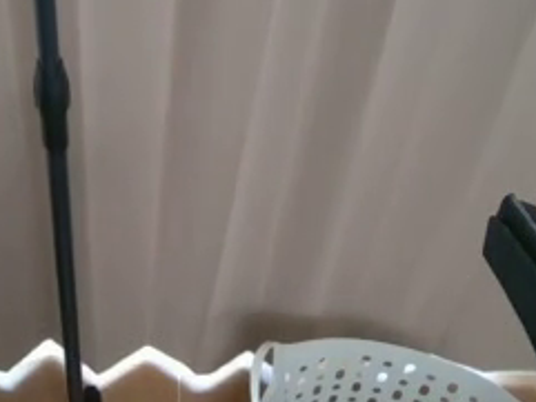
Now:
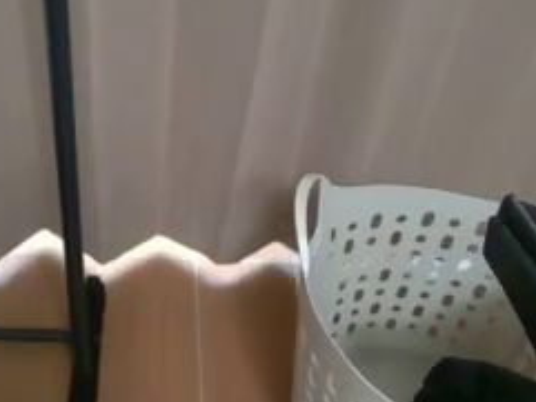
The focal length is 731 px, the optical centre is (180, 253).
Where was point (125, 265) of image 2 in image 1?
[118, 374]
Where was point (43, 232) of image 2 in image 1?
[47, 342]
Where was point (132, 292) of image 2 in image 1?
[124, 400]
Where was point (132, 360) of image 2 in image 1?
out of view
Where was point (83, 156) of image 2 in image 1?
[81, 297]
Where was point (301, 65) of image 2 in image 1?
[261, 229]
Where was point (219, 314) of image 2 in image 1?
out of view
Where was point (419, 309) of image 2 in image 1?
out of view
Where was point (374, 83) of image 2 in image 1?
[322, 242]
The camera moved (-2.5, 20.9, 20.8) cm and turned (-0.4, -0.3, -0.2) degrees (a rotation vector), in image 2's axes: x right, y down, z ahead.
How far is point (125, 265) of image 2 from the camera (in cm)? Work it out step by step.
In image 1: (118, 374)
Lens distortion: small
With the camera's turn undone = (118, 374) rotated by (0.4, 0.3, 0.2) degrees = (122, 369)
Parallax in y = 369 − 265 = 104 px
Pixels from centre = 369 − 253 = 116 px
Depth = (focal length × move down − pixels from centre × move ahead) ÷ parallax = (731 × 20.9 − 116 × 20.8) ÷ 104 = (15277.9 − 2412.8) ÷ 104 = 12865.1 ÷ 104 = 123.7 cm
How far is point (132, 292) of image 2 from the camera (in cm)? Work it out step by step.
In image 1: (124, 400)
Lens distortion: small
With the camera's turn undone = (124, 400) rotated by (0.4, 0.3, 0.2) degrees = (127, 394)
Parallax in y = 394 − 292 = 102 px
Pixels from centre = 394 − 253 = 141 px
Depth = (focal length × move down − pixels from centre × move ahead) ÷ parallax = (731 × 20.9 − 141 × 20.8) ÷ 102 = (15277.9 − 2932.8) ÷ 102 = 12345.1 ÷ 102 = 121.0 cm
